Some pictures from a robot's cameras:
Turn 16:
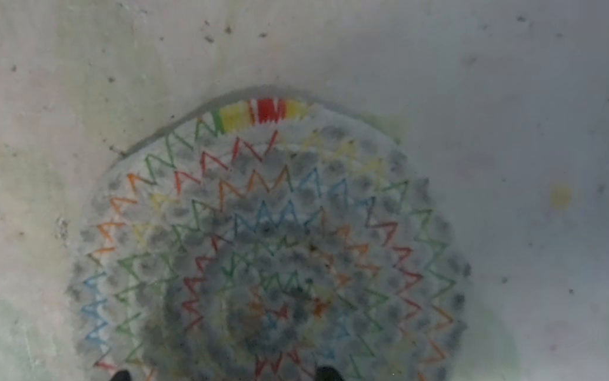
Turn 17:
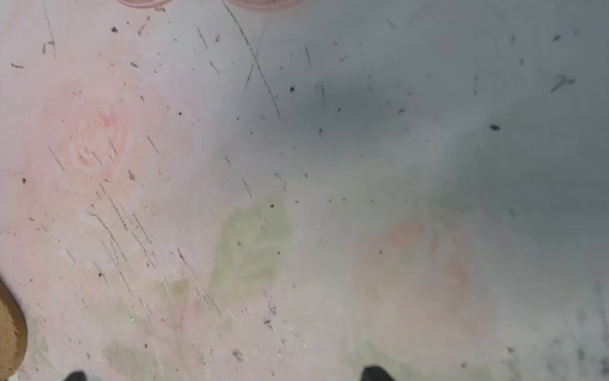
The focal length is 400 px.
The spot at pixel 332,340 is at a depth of 16.2 cm.
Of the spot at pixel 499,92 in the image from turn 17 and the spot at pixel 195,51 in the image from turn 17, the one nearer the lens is the spot at pixel 499,92 in the image from turn 17.
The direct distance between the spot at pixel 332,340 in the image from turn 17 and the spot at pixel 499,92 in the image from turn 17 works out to 10.0 cm.
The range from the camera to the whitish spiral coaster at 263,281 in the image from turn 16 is 11.2 cm.
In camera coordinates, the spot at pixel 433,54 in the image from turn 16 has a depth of 11.1 cm.
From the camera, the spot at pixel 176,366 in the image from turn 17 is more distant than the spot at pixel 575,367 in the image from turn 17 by 3.5 cm.
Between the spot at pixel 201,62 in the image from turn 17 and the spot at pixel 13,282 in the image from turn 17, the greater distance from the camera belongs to the spot at pixel 13,282 in the image from turn 17.
